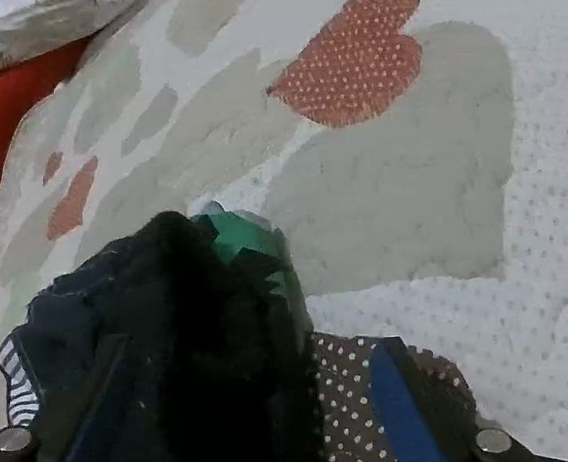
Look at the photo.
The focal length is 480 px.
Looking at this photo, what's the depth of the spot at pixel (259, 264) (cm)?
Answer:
17.2 centimetres.
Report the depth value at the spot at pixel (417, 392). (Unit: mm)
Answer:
93 millimetres.
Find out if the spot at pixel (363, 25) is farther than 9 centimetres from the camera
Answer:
Yes.
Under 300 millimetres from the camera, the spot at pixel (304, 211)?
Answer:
Yes.
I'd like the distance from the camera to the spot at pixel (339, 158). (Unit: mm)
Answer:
197 millimetres.
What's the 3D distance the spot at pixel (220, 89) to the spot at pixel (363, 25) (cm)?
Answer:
11.1 centimetres.
